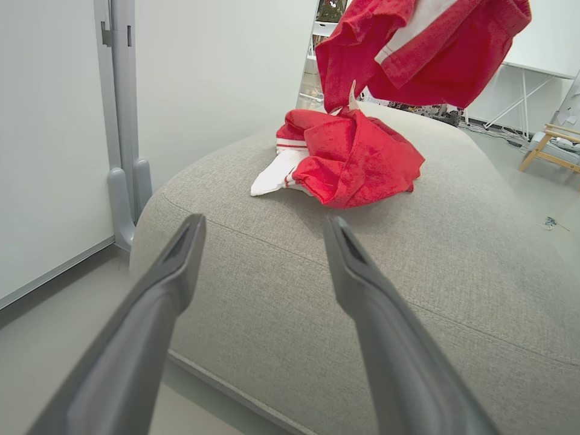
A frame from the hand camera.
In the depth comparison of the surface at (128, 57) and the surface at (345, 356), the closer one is the surface at (345, 356).
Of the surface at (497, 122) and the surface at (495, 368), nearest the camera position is the surface at (495, 368).
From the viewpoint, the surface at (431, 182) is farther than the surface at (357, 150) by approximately 16.7 cm.
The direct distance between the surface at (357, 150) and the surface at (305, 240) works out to 10.4 cm.
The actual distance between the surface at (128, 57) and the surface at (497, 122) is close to 392.7 cm.
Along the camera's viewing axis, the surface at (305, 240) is 31.7 cm out.
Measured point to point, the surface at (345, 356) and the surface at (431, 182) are 29.1 cm apart.
